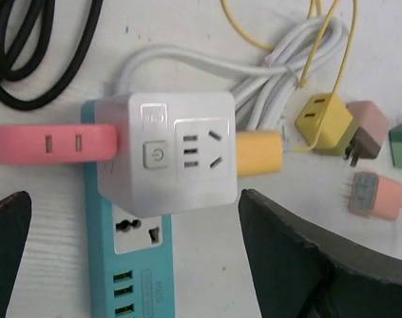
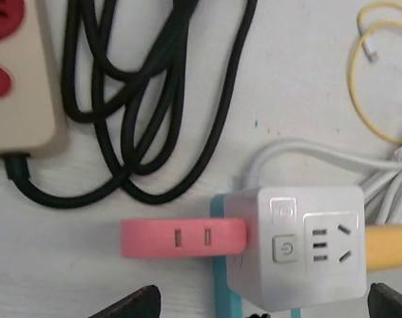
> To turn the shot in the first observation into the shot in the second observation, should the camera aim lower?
No
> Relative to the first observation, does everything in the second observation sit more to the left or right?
Right
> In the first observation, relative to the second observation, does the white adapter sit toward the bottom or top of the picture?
Top
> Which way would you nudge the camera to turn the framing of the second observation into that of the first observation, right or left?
Right
